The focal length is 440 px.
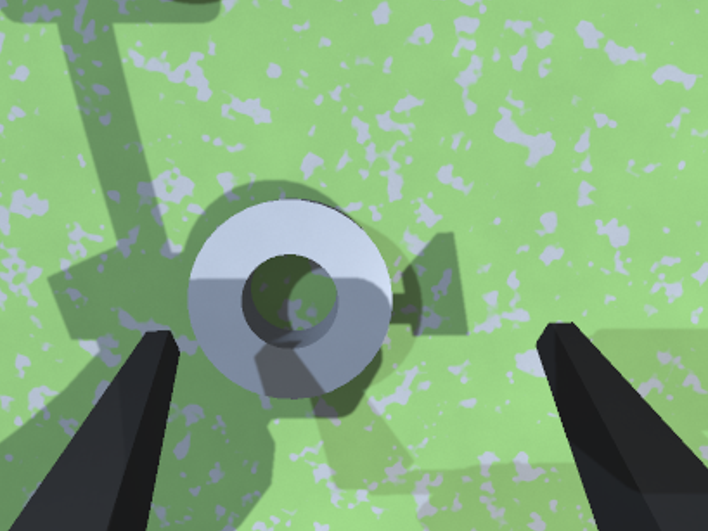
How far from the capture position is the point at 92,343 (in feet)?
0.534

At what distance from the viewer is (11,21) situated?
141 millimetres

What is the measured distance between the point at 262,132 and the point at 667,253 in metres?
0.154

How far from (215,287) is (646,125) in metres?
0.161

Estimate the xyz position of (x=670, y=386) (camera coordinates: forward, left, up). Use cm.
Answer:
(18.0, -12.0, -4.6)

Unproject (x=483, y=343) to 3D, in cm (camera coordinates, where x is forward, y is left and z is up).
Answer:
(17.2, -4.9, -2.9)

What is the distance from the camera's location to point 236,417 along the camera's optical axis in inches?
6.75

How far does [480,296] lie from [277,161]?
9.0 centimetres

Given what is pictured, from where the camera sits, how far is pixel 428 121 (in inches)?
6.16

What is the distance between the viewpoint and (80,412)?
0.167 metres

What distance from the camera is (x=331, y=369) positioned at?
15.0 centimetres

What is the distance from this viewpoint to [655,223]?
0.552ft

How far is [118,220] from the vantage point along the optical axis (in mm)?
155

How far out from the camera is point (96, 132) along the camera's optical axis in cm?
14.9

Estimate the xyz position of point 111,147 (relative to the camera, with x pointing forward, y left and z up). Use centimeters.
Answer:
(15.1, 8.7, 4.2)
